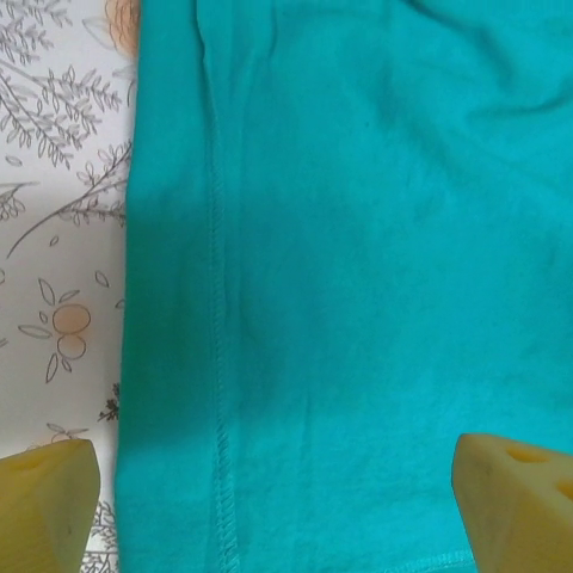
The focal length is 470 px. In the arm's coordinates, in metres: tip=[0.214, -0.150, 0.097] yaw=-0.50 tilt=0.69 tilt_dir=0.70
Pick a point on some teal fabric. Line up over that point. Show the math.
Teal fabric: pixel (386, 196)
Spot straight below the gripper: (208, 420)
Gap right in the image ≈ 0.078 m
Gap up in the image ≈ 0.094 m
Image right, in the arm's axes = (cos(yaw), sin(yaw)) = (cos(-0.50), sin(-0.50)) = (0.878, -0.479)
Image up, in the arm's axes = (-sin(yaw), cos(yaw)) = (0.479, 0.878)
Move = gap right × image right + gap up × image up = 0.078 × (0.878, -0.479) + 0.094 × (0.479, 0.878) = (0.114, 0.045) m
Target = tip + move = (0.214, -0.150) + (0.114, 0.045) = (0.328, -0.105) m
Length of the move = √(0.114² + 0.045²) = 0.123 m
Lined up to begin with (within 0.02 m)? 0.123 ≥ 0.02, so no
